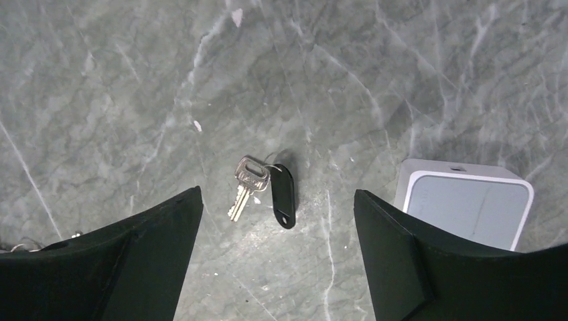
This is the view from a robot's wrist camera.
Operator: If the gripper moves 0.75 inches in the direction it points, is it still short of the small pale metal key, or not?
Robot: Yes.
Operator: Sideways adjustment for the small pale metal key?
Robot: Around 0.8 inches left.
